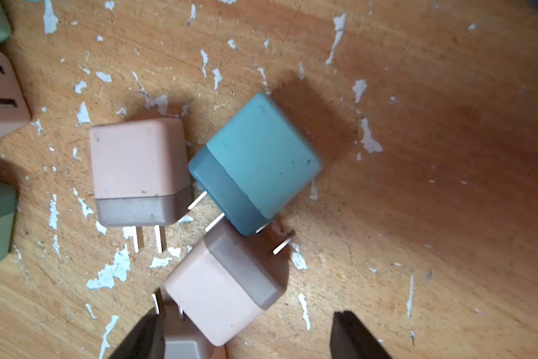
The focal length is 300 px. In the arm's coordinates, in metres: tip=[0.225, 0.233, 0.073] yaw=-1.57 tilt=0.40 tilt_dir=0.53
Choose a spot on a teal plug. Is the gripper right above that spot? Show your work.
Teal plug: pixel (258, 158)
Going straight down, the gripper lands at: (264, 277)
Gap right in the image ≈ -0.003 m
Gap up in the image ≈ 0.048 m
Image right, in the arm's axes = (cos(yaw), sin(yaw)) = (cos(-1.57), sin(-1.57)) = (0.001, -1.000)
Image up, in the arm's axes = (-sin(yaw), cos(yaw)) = (1.000, 0.001)
Move = gap right × image right + gap up × image up = -0.003 × (0.001, -1.000) + 0.048 × (1.000, 0.001) = (0.048, 0.003) m
Goal = tip + move = (0.225, 0.233) + (0.048, 0.003) = (0.273, 0.236) m
Length of the move = √(0.048² + 0.003²) = 0.048 m
Lined up (within 0.02 m)? 0.048 ≥ 0.02, so no
